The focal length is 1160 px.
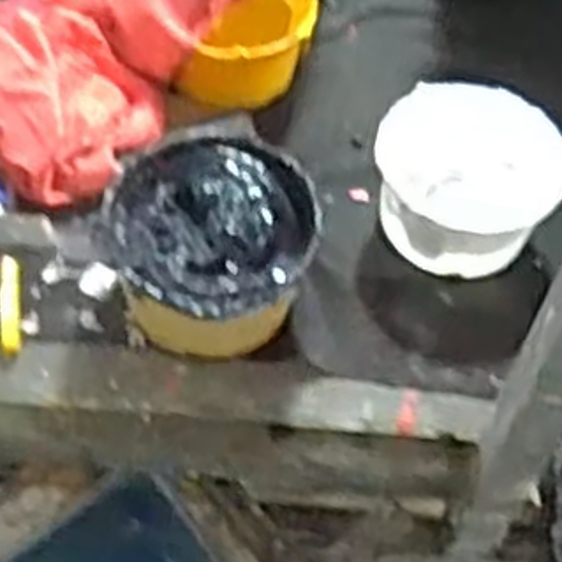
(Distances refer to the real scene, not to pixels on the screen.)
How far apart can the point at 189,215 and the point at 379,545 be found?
9.50 inches

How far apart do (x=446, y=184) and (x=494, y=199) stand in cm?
3.4

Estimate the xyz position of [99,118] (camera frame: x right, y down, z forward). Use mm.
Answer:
(-126, -113, 795)

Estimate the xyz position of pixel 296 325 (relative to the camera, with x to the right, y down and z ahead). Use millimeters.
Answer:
(9, 27, 743)

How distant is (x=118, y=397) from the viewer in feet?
2.385

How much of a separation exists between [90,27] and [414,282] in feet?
0.999

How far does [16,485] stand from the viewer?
30.19 inches

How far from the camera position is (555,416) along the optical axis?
613 mm

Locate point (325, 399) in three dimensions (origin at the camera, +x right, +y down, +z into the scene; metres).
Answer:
(0.026, 0.072, 0.730)

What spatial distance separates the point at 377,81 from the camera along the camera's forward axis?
0.880 meters

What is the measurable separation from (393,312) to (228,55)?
0.684 feet

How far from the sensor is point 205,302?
0.668 m

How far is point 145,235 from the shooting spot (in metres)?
0.704

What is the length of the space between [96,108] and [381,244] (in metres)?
0.220

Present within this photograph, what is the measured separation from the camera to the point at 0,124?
0.755 m

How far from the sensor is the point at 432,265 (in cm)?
78.3

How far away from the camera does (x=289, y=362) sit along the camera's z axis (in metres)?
0.731

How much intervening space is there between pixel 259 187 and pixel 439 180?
0.153 meters
